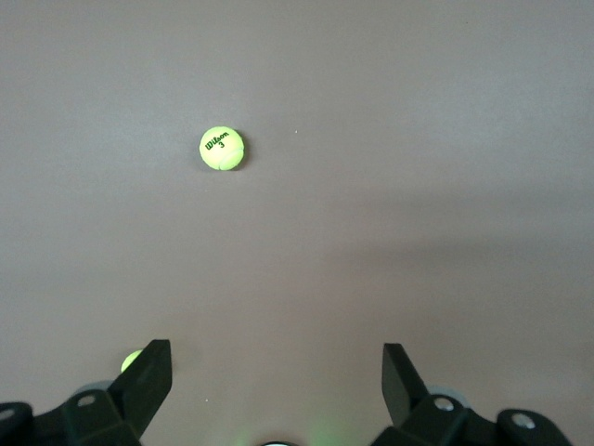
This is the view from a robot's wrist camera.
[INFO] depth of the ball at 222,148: 21.7 in
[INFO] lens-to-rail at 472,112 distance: not found
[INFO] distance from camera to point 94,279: 25.6 in
